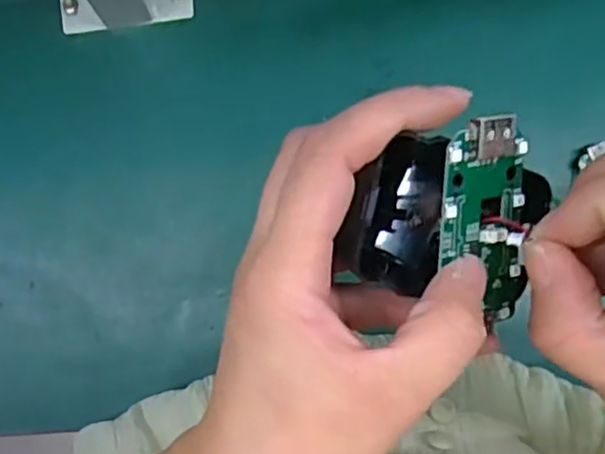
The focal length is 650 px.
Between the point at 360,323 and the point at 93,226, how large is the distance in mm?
330

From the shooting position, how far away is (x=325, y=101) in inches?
21.15

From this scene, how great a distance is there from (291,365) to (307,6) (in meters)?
0.40

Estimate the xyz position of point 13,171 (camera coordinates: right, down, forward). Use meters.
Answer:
(-0.230, -0.044, 0.503)

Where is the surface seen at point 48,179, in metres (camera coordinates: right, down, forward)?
(-0.199, -0.037, 0.499)

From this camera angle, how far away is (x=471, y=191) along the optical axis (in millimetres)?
205

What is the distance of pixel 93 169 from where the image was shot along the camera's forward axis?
1.644 ft

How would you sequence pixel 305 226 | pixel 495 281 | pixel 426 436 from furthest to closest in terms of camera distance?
pixel 426 436
pixel 495 281
pixel 305 226

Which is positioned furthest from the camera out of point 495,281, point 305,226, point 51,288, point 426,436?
point 51,288

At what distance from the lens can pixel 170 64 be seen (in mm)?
514

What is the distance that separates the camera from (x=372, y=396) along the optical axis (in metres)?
0.18

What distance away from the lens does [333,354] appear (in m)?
0.18

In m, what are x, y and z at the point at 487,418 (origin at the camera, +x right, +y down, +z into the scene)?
(0.083, 0.089, 0.302)

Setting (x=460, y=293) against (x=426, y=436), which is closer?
(x=460, y=293)

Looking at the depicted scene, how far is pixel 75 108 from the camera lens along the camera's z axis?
505 millimetres

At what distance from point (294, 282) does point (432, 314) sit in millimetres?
39

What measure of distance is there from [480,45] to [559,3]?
0.06 m

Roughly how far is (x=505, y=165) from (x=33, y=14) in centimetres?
42.7

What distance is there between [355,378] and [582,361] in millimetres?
66

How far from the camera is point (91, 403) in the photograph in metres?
0.49

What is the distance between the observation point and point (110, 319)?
49.9 cm

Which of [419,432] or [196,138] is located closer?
[419,432]

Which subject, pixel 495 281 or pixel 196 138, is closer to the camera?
pixel 495 281
